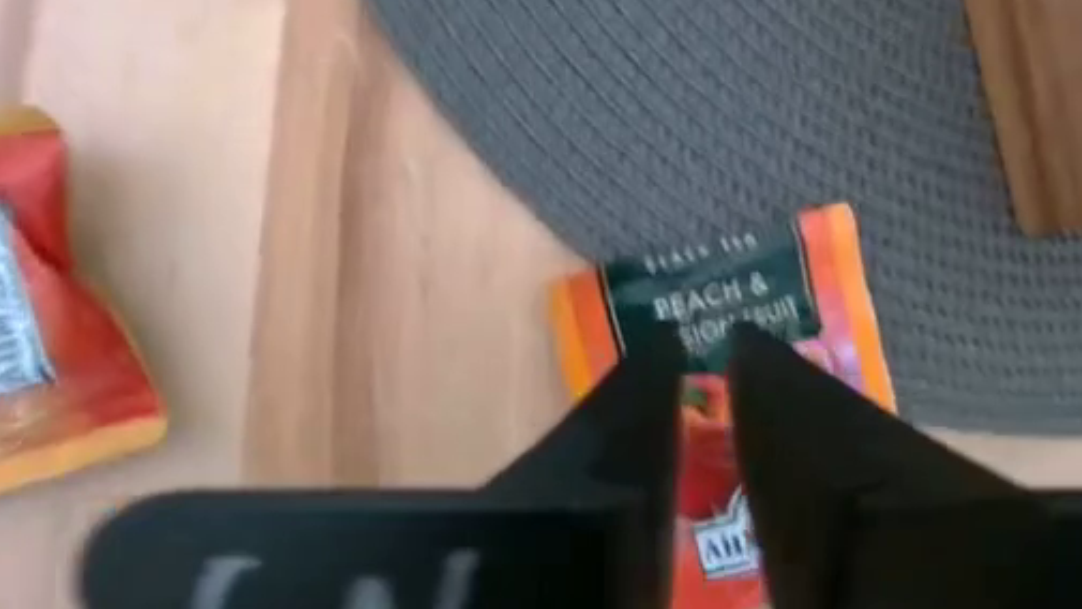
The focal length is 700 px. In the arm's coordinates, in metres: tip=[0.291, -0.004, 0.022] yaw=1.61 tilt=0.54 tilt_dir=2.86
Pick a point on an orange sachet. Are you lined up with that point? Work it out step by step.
Orange sachet: at (54, 399)
Going straight down, the gripper lands at: (664, 355)
Offset right in the picture ~ -0.103 m
Offset up in the picture ~ -0.007 m
Picture right, in the arm's axes = (cos(yaw), sin(yaw)) = (cos(1.61), sin(1.61)) = (-0.039, 0.999)
Picture up, in the arm's axes = (-sin(yaw), cos(yaw)) = (-0.999, -0.039)
Move = offset right * picture right + offset up * picture up = -0.103 * (-0.039, 0.999) + (-0.007) * (-0.999, -0.039) = (0.011, -0.103) m
Goal = tip + move = (0.291, -0.004) + (0.011, -0.103) = (0.302, -0.107) m
Length of the move = sqrt(0.011**2 + (-0.103)**2) = 0.104 m
Lined up (within 0.02 m)? 0.104 >= 0.02, so no
